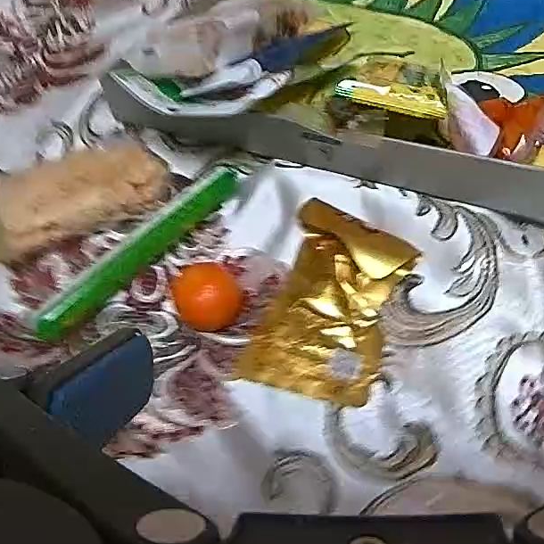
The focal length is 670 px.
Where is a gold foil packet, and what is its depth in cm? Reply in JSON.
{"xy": [333, 312], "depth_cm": 30.3}
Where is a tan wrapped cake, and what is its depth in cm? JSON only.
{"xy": [76, 187], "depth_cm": 33.6}
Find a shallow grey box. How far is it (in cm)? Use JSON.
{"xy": [414, 173], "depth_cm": 34.7}
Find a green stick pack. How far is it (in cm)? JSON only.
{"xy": [137, 253], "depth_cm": 32.6}
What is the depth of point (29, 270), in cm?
31.9
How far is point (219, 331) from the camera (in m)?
0.30
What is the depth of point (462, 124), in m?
0.34
